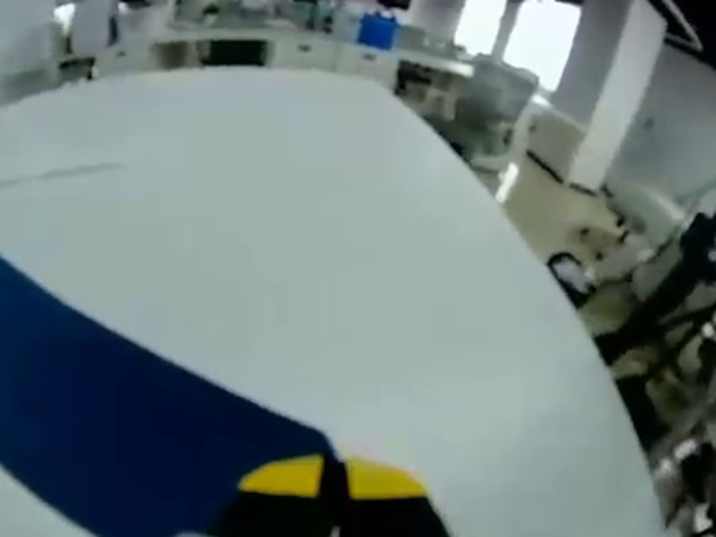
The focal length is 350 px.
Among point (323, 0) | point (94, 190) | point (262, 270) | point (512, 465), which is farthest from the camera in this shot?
point (323, 0)

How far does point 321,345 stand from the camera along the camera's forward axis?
0.201 metres

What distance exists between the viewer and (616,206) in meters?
3.286

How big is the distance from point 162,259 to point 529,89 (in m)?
2.597

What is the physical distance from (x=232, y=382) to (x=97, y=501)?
98 mm

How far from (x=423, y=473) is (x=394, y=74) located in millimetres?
2308

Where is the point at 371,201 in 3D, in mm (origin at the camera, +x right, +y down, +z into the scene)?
(14, -66, 336)

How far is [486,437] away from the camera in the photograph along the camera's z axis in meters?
0.150

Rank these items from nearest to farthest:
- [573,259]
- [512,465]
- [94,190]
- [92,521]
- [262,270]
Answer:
1. [92,521]
2. [512,465]
3. [262,270]
4. [94,190]
5. [573,259]

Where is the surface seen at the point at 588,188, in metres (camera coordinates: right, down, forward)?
(2.733, -0.981, 3.347)

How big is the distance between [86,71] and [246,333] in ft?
10.541

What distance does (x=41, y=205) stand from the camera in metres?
0.238

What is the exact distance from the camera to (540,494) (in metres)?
0.130

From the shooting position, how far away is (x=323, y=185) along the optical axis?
13.51 inches

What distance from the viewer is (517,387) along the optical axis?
177 millimetres

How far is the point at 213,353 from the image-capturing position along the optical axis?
18.0 centimetres

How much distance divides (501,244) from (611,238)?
319.7cm

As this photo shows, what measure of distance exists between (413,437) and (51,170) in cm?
46.8

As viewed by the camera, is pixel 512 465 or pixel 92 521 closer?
pixel 92 521

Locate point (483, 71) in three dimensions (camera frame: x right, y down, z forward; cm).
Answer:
(86.9, -133.7, 195.9)

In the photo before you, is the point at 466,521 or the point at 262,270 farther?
the point at 262,270

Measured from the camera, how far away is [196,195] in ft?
0.950
